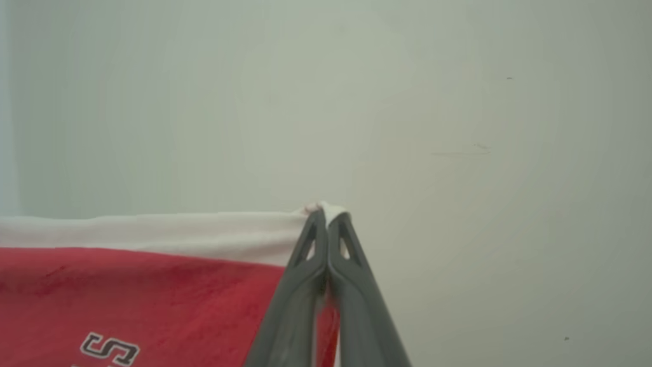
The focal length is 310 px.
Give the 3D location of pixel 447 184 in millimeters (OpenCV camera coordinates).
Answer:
(204, 1, 521)

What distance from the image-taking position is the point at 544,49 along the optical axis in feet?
1.511

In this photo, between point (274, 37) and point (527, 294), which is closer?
point (527, 294)

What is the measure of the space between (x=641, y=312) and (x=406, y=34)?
555 mm

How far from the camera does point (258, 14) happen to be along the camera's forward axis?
0.582m

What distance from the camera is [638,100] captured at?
415 millimetres

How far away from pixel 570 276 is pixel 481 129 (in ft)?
0.873

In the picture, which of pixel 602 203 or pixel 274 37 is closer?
pixel 602 203

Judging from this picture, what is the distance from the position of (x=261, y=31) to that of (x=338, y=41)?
0.467 ft

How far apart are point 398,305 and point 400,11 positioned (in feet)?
1.646

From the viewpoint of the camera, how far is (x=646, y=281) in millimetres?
402

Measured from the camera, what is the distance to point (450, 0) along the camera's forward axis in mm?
508

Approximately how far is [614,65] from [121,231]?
60.8 centimetres

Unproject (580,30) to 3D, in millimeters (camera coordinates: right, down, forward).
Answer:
(368, -222, 442)

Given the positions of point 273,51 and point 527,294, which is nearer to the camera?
point 527,294

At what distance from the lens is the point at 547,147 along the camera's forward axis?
0.464 metres

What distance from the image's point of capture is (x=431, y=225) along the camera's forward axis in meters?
0.532

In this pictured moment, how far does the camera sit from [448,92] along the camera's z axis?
0.514m

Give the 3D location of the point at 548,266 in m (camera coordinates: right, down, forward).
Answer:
(0.347, 0.128, 0.457)

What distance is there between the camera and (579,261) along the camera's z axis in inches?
17.32

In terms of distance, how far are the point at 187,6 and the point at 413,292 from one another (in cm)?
67.3
